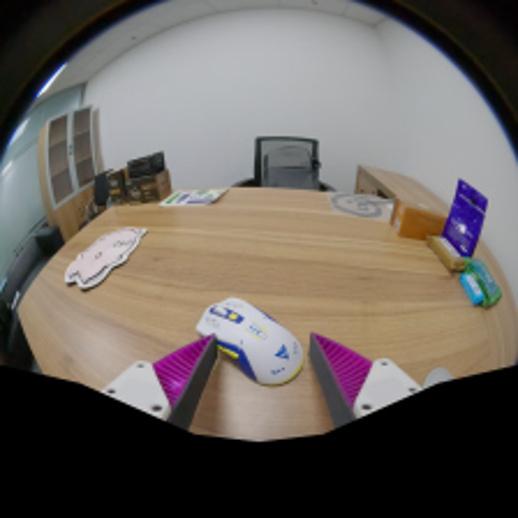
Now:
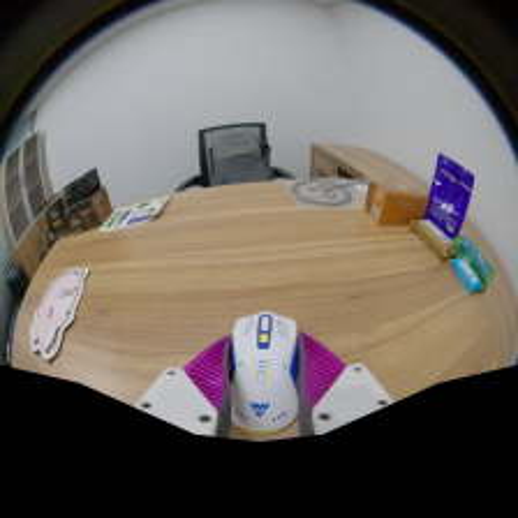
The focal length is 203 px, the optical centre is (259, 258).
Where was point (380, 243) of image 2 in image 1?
[395, 248]
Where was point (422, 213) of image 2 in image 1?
[439, 232]
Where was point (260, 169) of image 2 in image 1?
[308, 182]
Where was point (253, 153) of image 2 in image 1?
[304, 167]
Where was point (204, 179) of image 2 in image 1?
[257, 181]
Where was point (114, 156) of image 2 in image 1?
[172, 147]
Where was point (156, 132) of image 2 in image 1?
[215, 133]
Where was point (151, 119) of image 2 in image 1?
[211, 119]
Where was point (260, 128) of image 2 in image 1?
[312, 144]
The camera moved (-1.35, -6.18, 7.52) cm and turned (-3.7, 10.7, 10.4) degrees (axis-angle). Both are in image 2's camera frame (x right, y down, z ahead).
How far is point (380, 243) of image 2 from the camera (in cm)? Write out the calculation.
Same point in image 1: (395, 248)
Lens distortion: too large to triangulate
Estimated depth ≈ 31.3 cm
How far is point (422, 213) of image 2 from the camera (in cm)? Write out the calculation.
Same point in image 1: (439, 232)
Lens distortion: too large to triangulate
Estimated depth ≈ 34.2 cm
